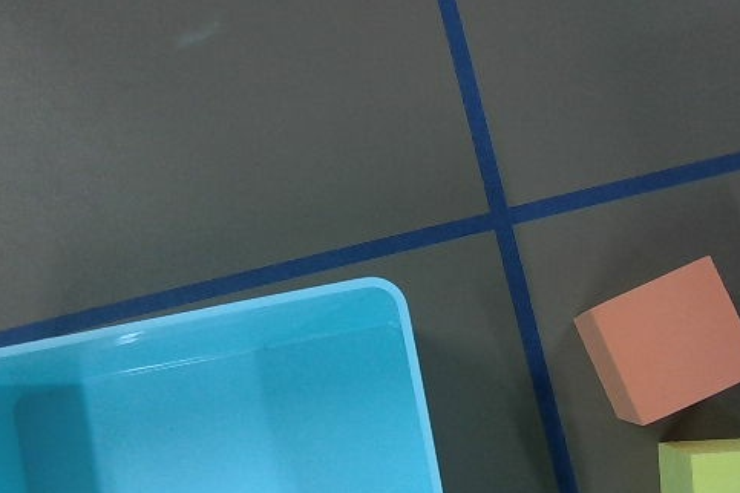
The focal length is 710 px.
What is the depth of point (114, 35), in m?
0.41
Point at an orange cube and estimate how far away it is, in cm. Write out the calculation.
Position in the image: (668, 343)
Opposite edges: (599, 375), (736, 313)
Apparent size = sqrt((736 - 599)**2 + (375 - 313)**2) = 150 px
True size ~ 7.4 cm
Distance = focal length * true size / apparent size = 710 * 7.4 / 150 = 35.0 cm
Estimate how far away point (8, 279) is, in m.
0.40
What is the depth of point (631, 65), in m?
0.40
